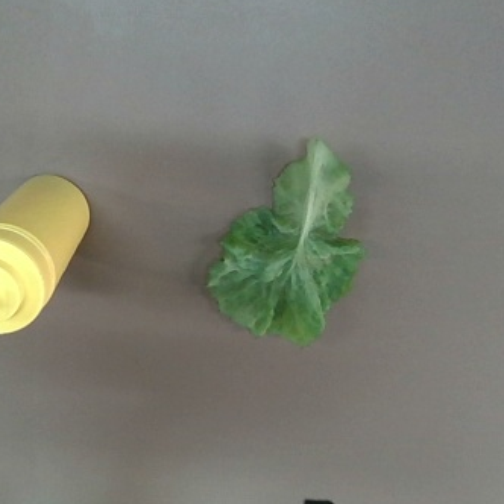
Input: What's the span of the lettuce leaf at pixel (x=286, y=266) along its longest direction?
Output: 15.4 cm
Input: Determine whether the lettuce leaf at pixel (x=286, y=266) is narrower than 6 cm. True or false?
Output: false
